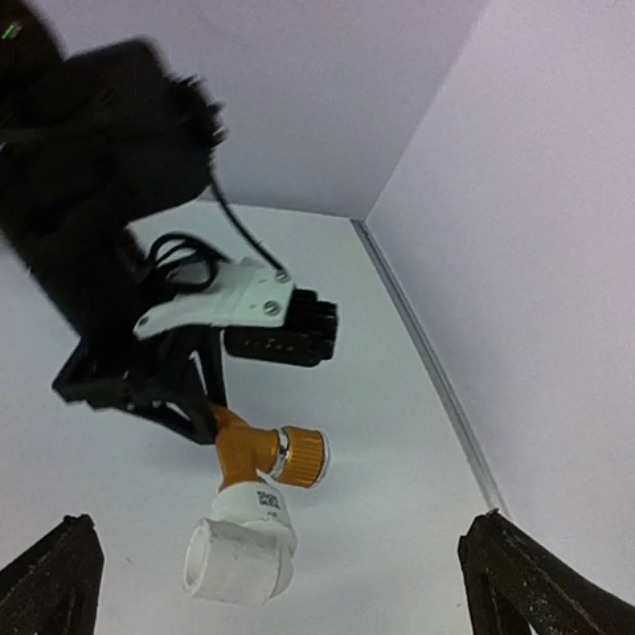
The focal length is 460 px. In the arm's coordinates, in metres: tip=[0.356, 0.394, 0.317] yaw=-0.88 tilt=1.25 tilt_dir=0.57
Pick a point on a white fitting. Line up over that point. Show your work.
White fitting: at (242, 548)
Where the gripper would land: (211, 600)
Gap right in the image ≈ 0.011 m
Gap up in the image ≈ 0.022 m
Image right, in the arm's axes = (cos(yaw), sin(yaw)) = (cos(-0.88), sin(-0.88)) = (0.637, -0.771)
Image up, in the arm's axes = (-sin(yaw), cos(yaw)) = (0.771, 0.637)
Move = gap right × image right + gap up × image up = 0.011 × (0.637, -0.771) + 0.022 × (0.771, 0.637) = (0.024, 0.006) m
Goal = tip + move = (0.356, 0.394) + (0.024, 0.006) = (0.380, 0.400) m
Length of the move = √(0.024² + 0.006²) = 0.025 m
Lined up to begin with (within 0.02 m)? 0.025 ≥ 0.02, so no
